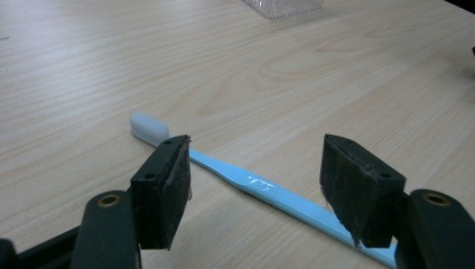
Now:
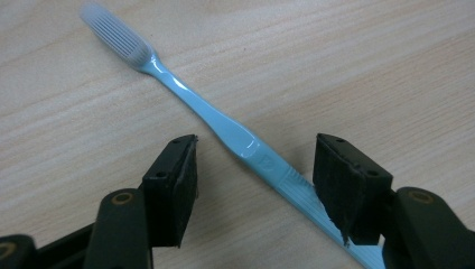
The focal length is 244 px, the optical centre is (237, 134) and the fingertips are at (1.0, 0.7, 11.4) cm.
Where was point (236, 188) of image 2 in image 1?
[244, 217]
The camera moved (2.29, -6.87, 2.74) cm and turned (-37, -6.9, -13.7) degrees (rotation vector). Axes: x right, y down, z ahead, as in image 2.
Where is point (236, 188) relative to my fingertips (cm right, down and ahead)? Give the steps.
Same point in image 1: (244, 217)
Lens distortion: small
Without the rotation = (244, 217) rotated by (37, 6.9, 13.7) degrees = (274, 58)
Parallax in y = 58 - 188 = -130 px
Pixels from centre = 58 - 134 = -76 px
Depth = (focal length * move down - pixels from centre * move ahead) / parallax = (244 * (-6.87) - (-76) * 2.74) / (-130) = (-1676.28 - (-208.24)) / (-130) = -1468.04 / (-130) = 11.3 cm
Right of the camera = (x - centre x) * depth / focal length = (236 - 237) * 11.3 / 244 = 0.0 cm
Down from the camera = (y - centre y) * depth / focal length = (188 - 134) * 11.3 / 244 = 2.5 cm
Offset = (right, down, depth) - fingertips = (0.0, 2.5, 11.3) - (1.0, 0.7, 11.4) = (-1.0, 1.8, -0.1) cm
Between the fingers? maybe
